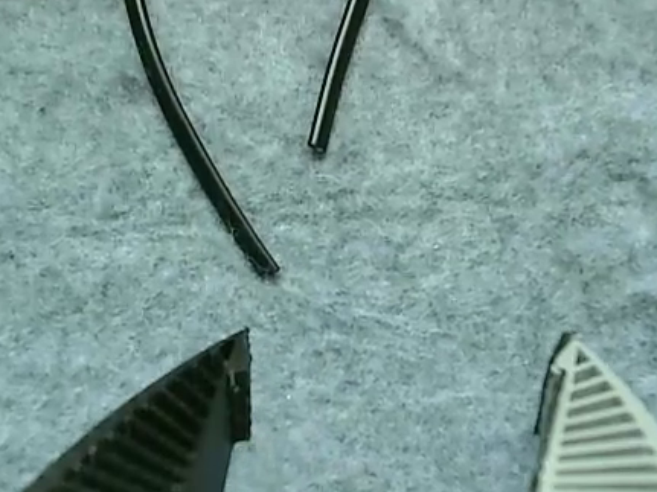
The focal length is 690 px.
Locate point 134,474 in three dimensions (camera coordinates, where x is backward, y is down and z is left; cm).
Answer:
(-9.0, 3.0, 2.6)

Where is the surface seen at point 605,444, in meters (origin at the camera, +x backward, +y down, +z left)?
(-0.098, 0.028, -0.039)

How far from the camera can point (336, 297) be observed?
0.508 feet

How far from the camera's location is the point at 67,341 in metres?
0.148

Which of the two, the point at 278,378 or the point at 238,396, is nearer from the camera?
the point at 238,396

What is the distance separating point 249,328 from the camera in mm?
152

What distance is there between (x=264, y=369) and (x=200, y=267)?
2.7 centimetres

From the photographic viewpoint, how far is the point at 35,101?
6.09 inches

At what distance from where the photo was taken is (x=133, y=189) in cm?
15.4

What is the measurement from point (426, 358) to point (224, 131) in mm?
69

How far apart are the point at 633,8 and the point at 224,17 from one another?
9.9 cm

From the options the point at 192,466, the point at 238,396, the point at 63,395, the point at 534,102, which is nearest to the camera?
the point at 192,466

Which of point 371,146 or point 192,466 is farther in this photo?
point 371,146

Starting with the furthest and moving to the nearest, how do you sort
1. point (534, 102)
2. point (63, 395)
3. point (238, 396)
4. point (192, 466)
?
point (534, 102) > point (63, 395) > point (238, 396) > point (192, 466)

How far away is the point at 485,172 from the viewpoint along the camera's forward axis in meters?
0.163

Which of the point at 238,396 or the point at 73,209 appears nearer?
the point at 238,396

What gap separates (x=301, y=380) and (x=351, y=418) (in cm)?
1.4

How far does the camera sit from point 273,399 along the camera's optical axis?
0.493 ft

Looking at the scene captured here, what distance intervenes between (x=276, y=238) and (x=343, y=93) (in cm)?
3.8

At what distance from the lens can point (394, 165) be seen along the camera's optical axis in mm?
161

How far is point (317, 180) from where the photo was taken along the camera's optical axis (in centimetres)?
15.9

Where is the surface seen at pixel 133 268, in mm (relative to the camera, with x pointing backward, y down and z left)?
(-151, 5, 44)
